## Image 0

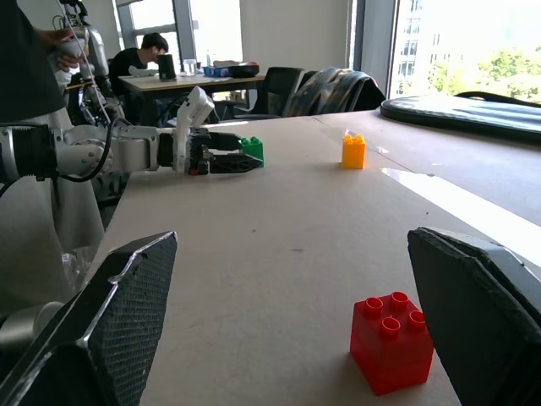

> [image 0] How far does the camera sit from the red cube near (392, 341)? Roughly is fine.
approx. 16 cm
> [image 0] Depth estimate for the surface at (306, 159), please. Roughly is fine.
approx. 52 cm
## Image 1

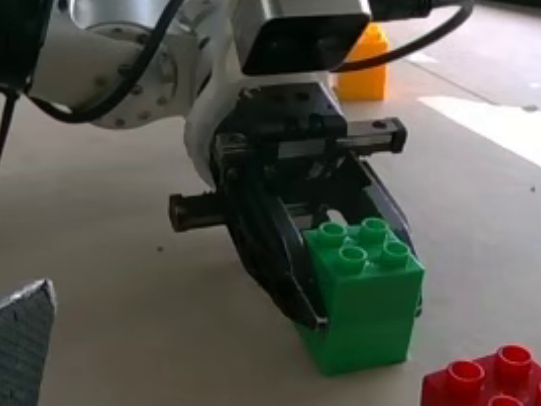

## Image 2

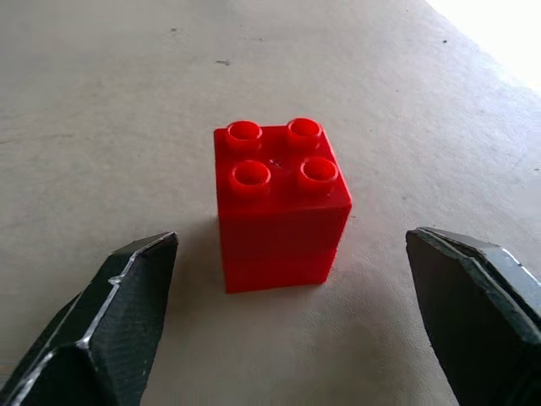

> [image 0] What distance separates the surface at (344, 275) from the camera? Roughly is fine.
approx. 26 cm
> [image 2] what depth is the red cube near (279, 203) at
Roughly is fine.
approx. 8 cm
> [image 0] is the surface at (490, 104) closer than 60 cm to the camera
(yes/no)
no
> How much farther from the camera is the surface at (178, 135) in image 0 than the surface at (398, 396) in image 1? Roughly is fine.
20 cm
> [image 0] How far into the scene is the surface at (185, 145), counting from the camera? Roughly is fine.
approx. 45 cm
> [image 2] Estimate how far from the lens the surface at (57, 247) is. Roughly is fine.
approx. 11 cm
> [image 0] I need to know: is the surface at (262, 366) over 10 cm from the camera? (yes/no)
yes
